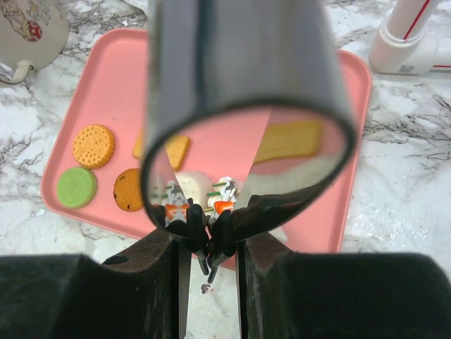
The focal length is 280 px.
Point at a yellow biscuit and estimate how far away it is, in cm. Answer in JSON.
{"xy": [177, 146], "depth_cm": 27.5}
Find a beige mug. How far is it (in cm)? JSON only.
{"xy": [33, 25], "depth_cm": 30.8}
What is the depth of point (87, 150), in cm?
29.4
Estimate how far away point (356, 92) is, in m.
0.258
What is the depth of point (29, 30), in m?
0.307
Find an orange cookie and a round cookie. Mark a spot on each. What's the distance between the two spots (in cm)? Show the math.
Orange cookie: pixel (93, 150), depth ≈ 29.2 cm
Round cookie: pixel (127, 195), depth ≈ 27.6 cm
Gap across the image ≈ 6.4 cm
Depth gap = 29.2 - 27.6 = 1.6 cm
Distance = √(gap across the image² + depth gap²) = √(6.4² + 1.6²) = 6.6 cm
